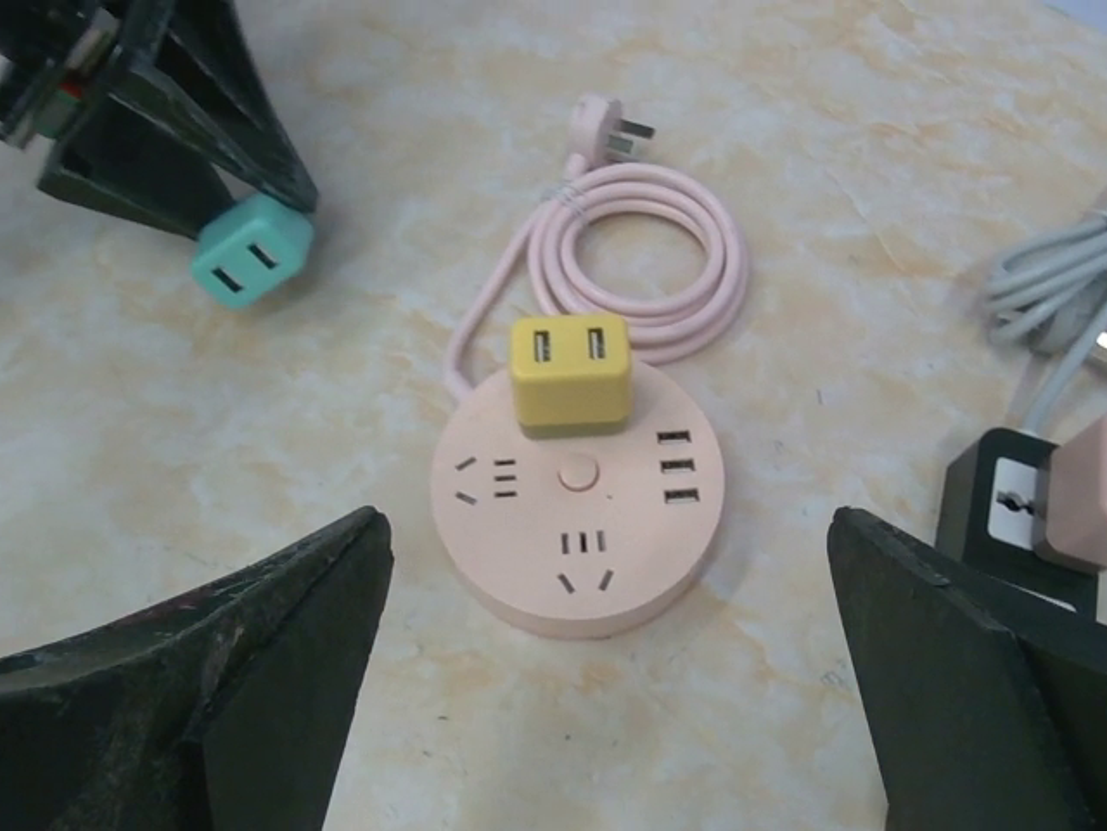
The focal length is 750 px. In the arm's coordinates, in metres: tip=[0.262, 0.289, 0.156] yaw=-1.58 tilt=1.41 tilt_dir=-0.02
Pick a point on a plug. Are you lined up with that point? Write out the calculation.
Plug: pixel (571, 359)
Spot straight below the gripper: (602, 679)
Error right in the picture ≈ -0.014 m
Error up in the picture ≈ 0.084 m
Picture right, in the arm's axes = (cos(yaw), sin(yaw)) = (cos(-1.58), sin(-1.58)) = (-0.009, -1.000)
Picture up, in the arm's axes = (-sin(yaw), cos(yaw)) = (1.000, -0.009)
Move = error right × picture right + error up × picture up = -0.014 × (-0.009, -1.000) + 0.084 × (1.000, -0.009) = (0.084, 0.013) m
Goal = tip + move = (0.262, 0.289) + (0.084, 0.013) = (0.346, 0.302) m
Length of the move = √(0.084² + 0.013²) = 0.085 m
Lined up (within 0.02 m)? 0.085 ≥ 0.02, so no
